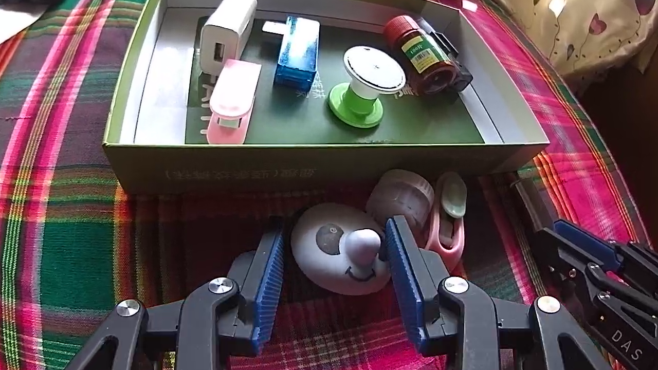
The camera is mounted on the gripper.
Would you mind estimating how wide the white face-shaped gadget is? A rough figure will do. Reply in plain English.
Side to side, the width of the white face-shaped gadget is about 34 millimetres.

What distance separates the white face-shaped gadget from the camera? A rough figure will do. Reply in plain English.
From where the picture was taken, the white face-shaped gadget is about 116 millimetres away.

